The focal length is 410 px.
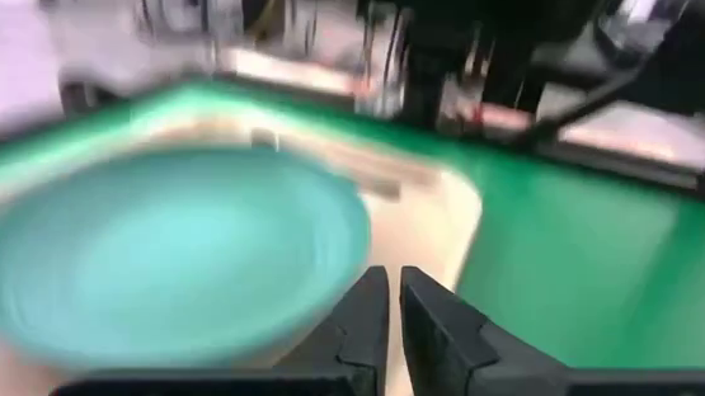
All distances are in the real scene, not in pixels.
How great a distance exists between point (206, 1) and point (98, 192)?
501.9 centimetres

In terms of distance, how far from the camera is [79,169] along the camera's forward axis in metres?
0.34

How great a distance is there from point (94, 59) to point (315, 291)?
13.143 ft

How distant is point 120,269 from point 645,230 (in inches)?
19.87

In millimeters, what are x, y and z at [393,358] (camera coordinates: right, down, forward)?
(27, 105, 265)

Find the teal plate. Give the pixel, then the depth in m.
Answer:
(164,254), 0.313 m

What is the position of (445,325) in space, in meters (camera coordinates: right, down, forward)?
(0.016, 0.022, 0.071)

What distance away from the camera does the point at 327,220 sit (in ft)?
1.09

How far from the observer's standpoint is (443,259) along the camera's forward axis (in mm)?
356

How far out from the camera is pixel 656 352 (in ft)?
0.96

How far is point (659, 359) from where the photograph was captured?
0.945 feet

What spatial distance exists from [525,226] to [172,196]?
34.6 cm

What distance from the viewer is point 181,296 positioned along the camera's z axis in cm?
28.1

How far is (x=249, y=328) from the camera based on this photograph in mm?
255

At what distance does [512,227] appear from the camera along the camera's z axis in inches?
16.45

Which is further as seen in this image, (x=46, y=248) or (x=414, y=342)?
(x=46, y=248)

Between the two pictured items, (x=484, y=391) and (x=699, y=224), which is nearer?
(x=484, y=391)

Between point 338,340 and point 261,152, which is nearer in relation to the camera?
point 338,340
